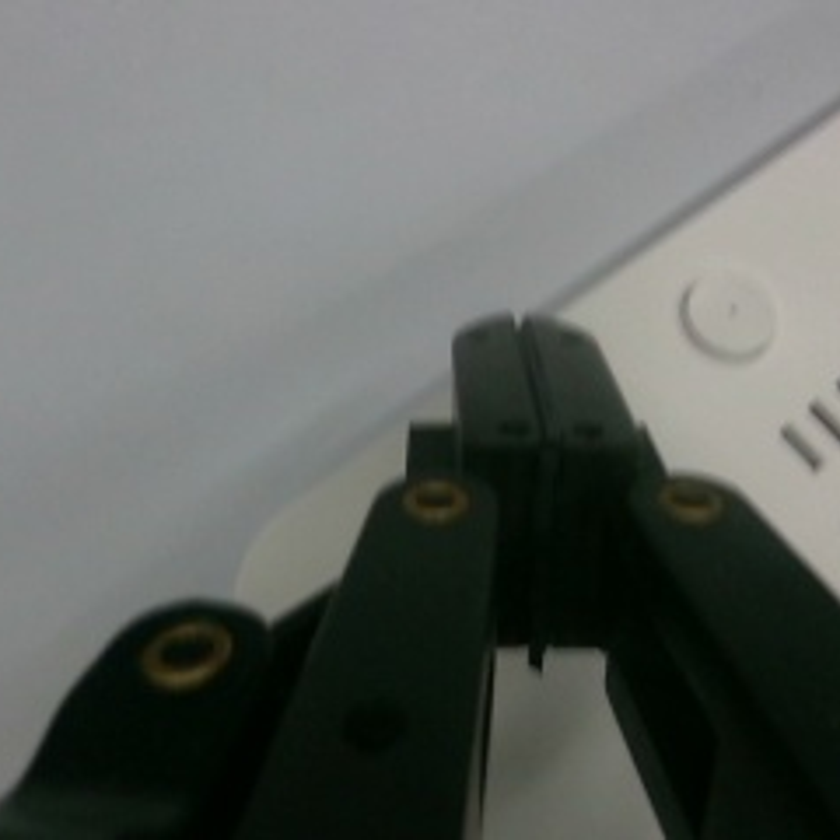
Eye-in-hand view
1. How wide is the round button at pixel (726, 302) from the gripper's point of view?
1.5 centimetres.
